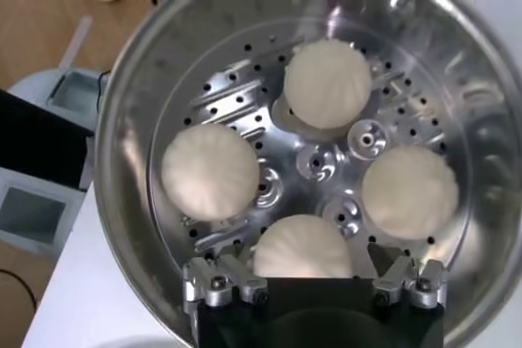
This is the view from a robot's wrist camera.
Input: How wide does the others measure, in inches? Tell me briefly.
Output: I'd say 2.9 in.
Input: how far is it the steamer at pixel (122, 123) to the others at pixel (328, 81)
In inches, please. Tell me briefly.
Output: It comes to 6.1 in.
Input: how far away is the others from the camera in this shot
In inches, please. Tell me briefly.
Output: 9.7 in, roughly.
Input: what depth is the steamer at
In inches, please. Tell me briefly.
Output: About 8.3 in from the camera.
